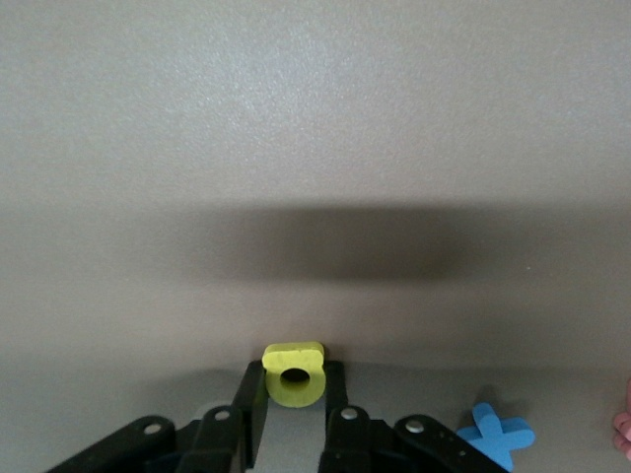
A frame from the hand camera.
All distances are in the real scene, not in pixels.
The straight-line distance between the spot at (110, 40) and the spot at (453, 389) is 18.6 centimetres.
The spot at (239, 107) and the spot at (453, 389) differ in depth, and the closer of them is the spot at (239, 107).
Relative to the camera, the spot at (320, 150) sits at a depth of 13.9 centimetres.
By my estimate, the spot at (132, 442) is 10.2 centimetres from the camera.
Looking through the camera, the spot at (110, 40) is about 13.3 centimetres away.
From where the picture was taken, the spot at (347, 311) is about 15.1 centimetres away.
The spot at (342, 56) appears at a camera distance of 13.2 centimetres.
